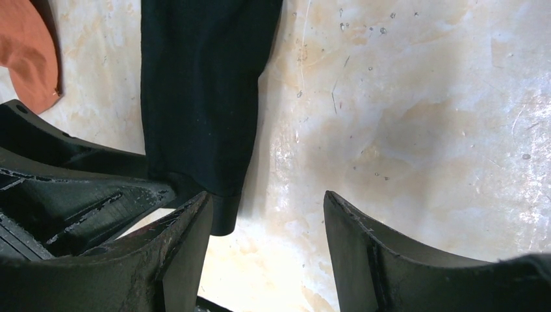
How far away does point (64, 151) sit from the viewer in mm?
203

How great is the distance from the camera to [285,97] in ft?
0.569

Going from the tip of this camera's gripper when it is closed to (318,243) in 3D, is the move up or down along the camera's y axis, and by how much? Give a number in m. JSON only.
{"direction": "down", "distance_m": 0.036}

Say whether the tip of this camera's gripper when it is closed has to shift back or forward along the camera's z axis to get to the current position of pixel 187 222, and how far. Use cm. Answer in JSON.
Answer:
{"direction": "back", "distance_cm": 4.4}

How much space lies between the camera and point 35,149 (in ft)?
0.639

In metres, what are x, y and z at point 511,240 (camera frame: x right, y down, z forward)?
(0.111, 0.039, 0.130)

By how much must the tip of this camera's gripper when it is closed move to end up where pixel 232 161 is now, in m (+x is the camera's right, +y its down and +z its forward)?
(-0.024, -0.018, 0.034)

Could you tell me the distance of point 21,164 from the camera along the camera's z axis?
15.5 centimetres

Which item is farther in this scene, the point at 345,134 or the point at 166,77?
the point at 166,77

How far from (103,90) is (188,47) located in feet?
0.491

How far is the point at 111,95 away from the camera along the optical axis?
26.8 cm

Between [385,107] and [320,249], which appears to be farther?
[320,249]

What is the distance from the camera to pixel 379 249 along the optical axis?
0.249 feet

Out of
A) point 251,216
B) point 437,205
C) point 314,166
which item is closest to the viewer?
point 437,205

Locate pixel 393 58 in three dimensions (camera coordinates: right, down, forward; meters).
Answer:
(0.058, -0.049, 0.138)

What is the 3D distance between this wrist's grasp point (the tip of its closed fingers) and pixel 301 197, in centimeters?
4.2

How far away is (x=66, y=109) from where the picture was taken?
321 mm

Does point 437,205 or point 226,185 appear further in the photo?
point 226,185

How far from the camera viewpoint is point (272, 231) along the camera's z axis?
0.672 ft

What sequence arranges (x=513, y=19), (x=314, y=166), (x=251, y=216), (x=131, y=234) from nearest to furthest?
(x=131, y=234), (x=513, y=19), (x=314, y=166), (x=251, y=216)

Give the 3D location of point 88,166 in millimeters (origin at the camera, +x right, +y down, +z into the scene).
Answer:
(-141, 7, 210)

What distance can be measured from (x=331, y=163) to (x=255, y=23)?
0.304 feet

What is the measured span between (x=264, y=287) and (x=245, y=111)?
14.1 centimetres

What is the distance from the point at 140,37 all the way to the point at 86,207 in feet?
0.460

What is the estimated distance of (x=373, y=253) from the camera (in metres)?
0.077

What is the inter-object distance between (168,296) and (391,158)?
12.2 centimetres
